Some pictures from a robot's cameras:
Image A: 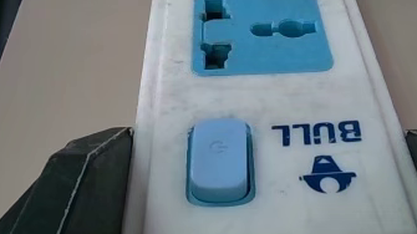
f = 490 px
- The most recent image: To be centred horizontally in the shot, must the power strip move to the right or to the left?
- Left.
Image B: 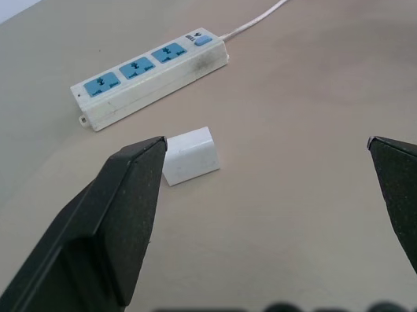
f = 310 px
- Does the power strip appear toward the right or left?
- Left.
